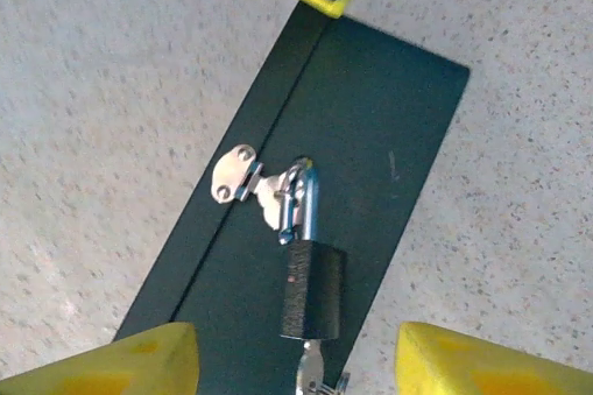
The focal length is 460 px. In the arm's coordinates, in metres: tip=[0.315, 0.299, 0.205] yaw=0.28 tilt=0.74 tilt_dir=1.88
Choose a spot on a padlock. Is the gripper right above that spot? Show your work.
Padlock: at (312, 291)
Spot straight below the gripper: (299, 333)
Gap right in the image ≈ 0.004 m
Gap up in the image ≈ 0.012 m
Image right, in the arm's axes = (cos(yaw), sin(yaw)) = (cos(0.28), sin(0.28)) = (0.961, 0.276)
Image up, in the arm's axes = (-sin(yaw), cos(yaw)) = (-0.276, 0.961)
Move = gap right × image right + gap up × image up = 0.004 × (0.961, 0.276) + 0.012 × (-0.276, 0.961) = (0.001, 0.013) m
Target = tip + move = (0.315, 0.299) + (0.001, 0.013) = (0.316, 0.312) m
Distance to move = √(0.001² + 0.013²) = 0.013 m
Lined up (within 0.02 m)? 0.013 < 0.02, so yes
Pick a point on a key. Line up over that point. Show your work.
Key: at (317, 375)
Spot straight below the gripper: (299, 333)
Gap right in the image ≈ 0.005 m
Gap up in the image ≈ -0.013 m
Image right, in the arm's axes = (cos(yaw), sin(yaw)) = (cos(0.28), sin(0.28)) = (0.961, 0.276)
Image up, in the arm's axes = (-sin(yaw), cos(yaw)) = (-0.276, 0.961)
Move = gap right × image right + gap up × image up = 0.005 × (0.961, 0.276) + (-0.013) × (-0.276, 0.961) = (0.008, -0.011) m
Target = tip + move = (0.315, 0.299) + (0.008, -0.011) = (0.323, 0.288) m
Distance to move = √(0.008² + (-0.011)²) = 0.014 m
Lined up before the move (within 0.02 m)? 0.014 < 0.02, so yes
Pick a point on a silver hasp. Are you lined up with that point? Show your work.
Silver hasp: at (232, 175)
Spot straight below the gripper: (299, 333)
Gap right in the image ≈ -0.025 m
Gap up in the image ≈ 0.055 m
Image right, in the arm's axes = (cos(yaw), sin(yaw)) = (cos(0.28), sin(0.28)) = (0.961, 0.276)
Image up, in the arm's axes = (-sin(yaw), cos(yaw)) = (-0.276, 0.961)
Move = gap right × image right + gap up × image up = -0.025 × (0.961, 0.276) + 0.055 × (-0.276, 0.961) = (-0.039, 0.046) m
Target = tip + move = (0.315, 0.299) + (-0.039, 0.046) = (0.276, 0.345) m
Distance to move = √((-0.039)² + 0.046²) = 0.060 m
Lined up (within 0.02 m)? 0.060 ≥ 0.02, so no
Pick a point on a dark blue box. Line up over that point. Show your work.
Dark blue box: at (381, 125)
Spot straight below the gripper: (299, 333)
Gap right in the image ≈ 0.032 m
Gap up in the image ≈ 0.074 m
Image right, in the arm's axes = (cos(yaw), sin(yaw)) = (cos(0.28), sin(0.28)) = (0.961, 0.276)
Image up, in the arm's axes = (-sin(yaw), cos(yaw)) = (-0.276, 0.961)
Move = gap right × image right + gap up × image up = 0.032 × (0.961, 0.276) + 0.074 × (-0.276, 0.961) = (0.010, 0.080) m
Target = tip + move = (0.315, 0.299) + (0.010, 0.080) = (0.325, 0.379) m
Distance to move = √(0.010² + 0.080²) = 0.081 m
Lined up before the move (within 0.02 m)? 0.081 ≥ 0.02, so no
